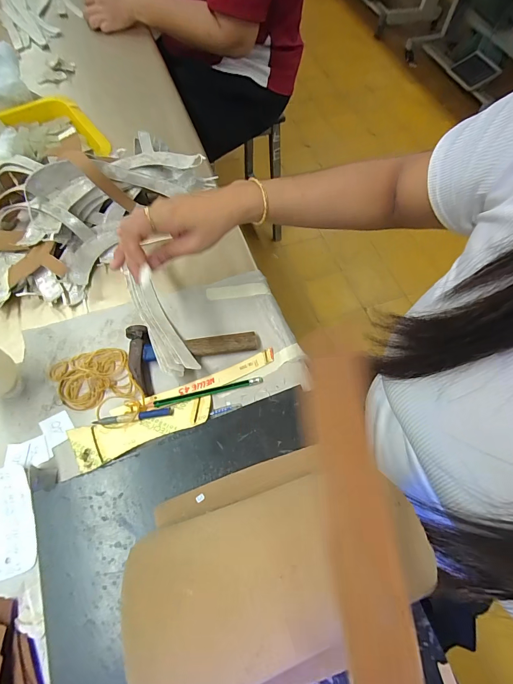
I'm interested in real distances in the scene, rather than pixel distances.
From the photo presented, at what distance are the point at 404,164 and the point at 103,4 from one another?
0.807 m

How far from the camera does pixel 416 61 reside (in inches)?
82.25

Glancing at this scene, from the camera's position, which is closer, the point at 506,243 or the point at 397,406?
the point at 506,243

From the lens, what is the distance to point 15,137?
19.68 inches

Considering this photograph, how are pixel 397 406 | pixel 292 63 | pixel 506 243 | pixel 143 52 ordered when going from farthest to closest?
1. pixel 292 63
2. pixel 143 52
3. pixel 397 406
4. pixel 506 243

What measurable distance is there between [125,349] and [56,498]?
18.1 cm

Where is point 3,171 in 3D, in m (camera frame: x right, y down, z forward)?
(-0.330, -0.222, 0.436)

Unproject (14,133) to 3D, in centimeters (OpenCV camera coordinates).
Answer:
(-36.1, -31.0, 49.9)

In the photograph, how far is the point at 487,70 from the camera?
73.96 inches

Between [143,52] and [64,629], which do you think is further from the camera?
[143,52]

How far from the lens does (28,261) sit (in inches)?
17.62

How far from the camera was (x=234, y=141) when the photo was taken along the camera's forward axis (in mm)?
962

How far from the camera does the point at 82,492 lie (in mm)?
319

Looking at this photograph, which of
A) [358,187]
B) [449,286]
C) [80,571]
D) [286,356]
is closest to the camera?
[449,286]

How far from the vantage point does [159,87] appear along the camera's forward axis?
2.303 ft

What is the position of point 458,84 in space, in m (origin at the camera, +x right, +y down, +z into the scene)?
(1.179, -1.507, 1.956)

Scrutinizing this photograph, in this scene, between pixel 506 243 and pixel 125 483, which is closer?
pixel 506 243

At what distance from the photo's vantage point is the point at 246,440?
34.5 cm

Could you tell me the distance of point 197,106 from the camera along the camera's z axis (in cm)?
84.7

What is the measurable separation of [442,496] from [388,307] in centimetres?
121.4

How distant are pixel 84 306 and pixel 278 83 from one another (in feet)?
2.675

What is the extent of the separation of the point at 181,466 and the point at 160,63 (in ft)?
2.830

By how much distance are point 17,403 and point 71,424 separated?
7.2 centimetres
